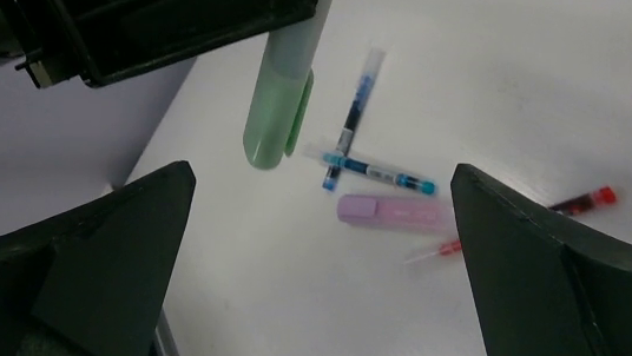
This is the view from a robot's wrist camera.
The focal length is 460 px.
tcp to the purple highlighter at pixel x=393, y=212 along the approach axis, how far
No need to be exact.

9 centimetres

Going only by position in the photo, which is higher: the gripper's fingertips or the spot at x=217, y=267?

the gripper's fingertips

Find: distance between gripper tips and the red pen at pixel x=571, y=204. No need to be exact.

19 centimetres

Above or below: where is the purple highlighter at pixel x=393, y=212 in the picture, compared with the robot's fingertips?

below

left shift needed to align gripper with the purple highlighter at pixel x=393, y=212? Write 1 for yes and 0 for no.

0

